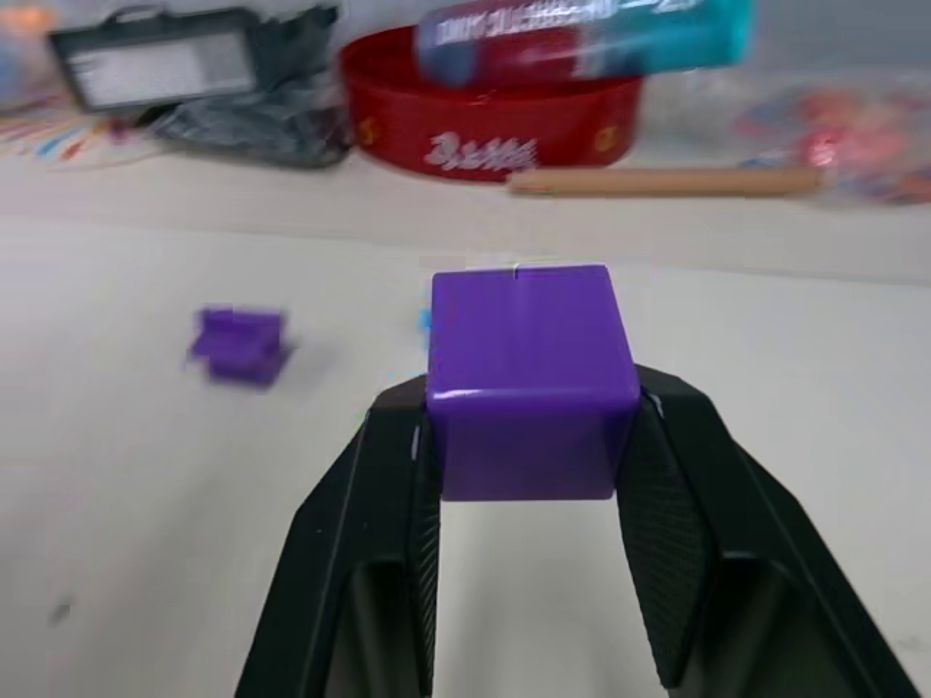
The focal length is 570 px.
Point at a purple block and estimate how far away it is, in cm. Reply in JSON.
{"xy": [528, 374], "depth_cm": 7.8}
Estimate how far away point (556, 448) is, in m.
0.081
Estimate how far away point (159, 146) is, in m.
0.514
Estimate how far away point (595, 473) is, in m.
0.087
